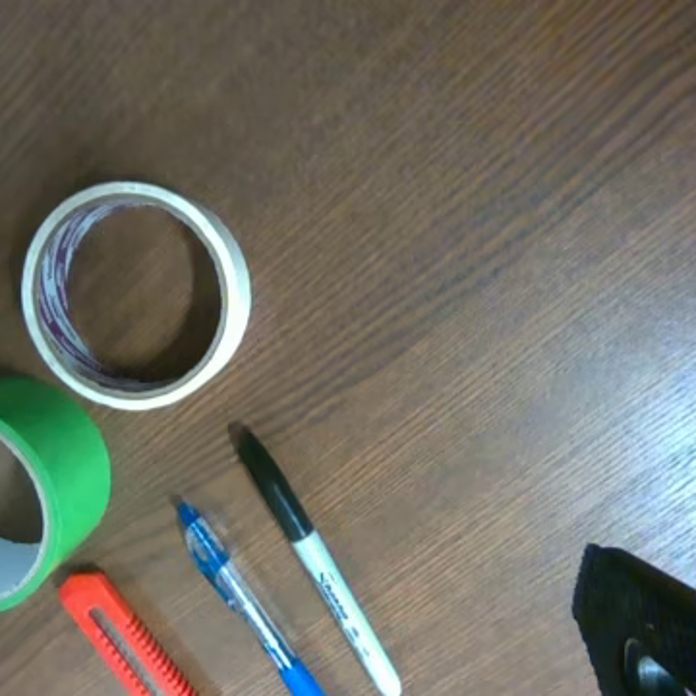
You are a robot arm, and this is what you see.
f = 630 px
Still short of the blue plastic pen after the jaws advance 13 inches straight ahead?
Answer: no
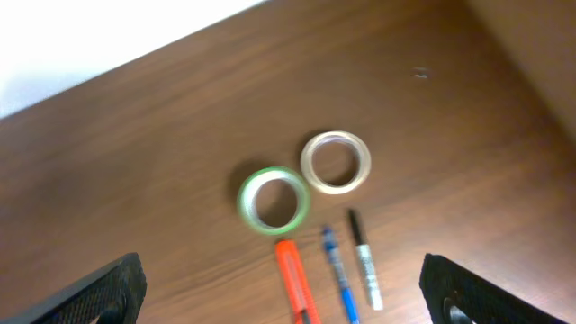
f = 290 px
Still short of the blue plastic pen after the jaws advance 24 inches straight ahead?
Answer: no
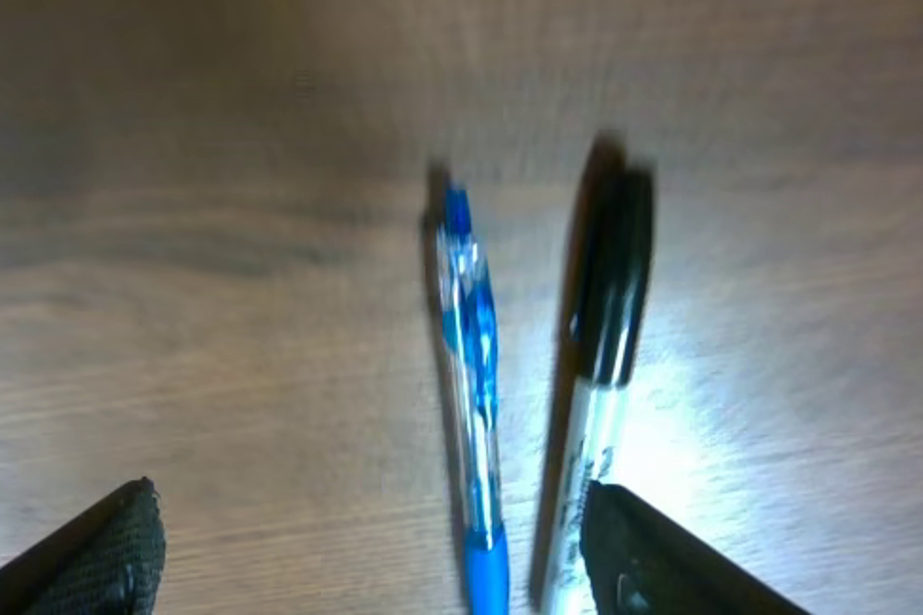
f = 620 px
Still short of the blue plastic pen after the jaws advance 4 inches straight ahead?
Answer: no
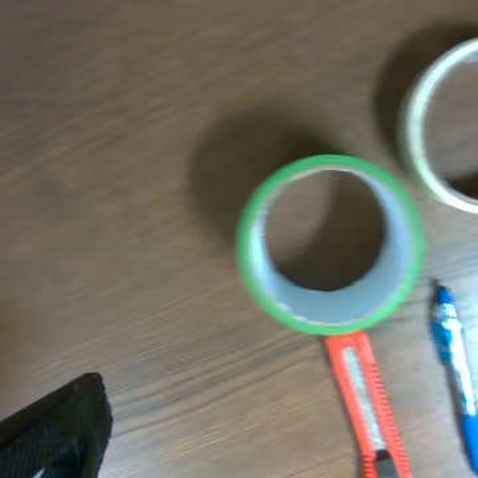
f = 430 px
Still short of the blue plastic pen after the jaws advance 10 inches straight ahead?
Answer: no
